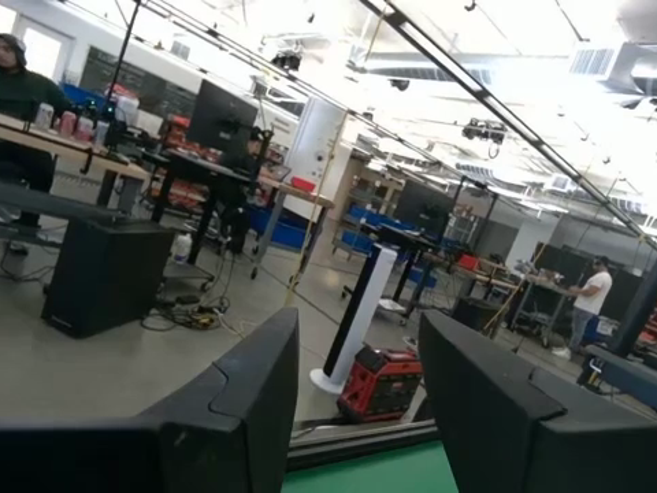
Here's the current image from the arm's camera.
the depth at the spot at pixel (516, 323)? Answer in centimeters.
471 cm.
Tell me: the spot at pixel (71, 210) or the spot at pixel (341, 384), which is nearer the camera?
The spot at pixel (71, 210).
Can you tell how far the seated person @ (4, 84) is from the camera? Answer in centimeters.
216 cm.
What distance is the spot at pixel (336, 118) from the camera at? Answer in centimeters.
454 cm.
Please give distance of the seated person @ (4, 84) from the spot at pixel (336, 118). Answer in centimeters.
296 cm.
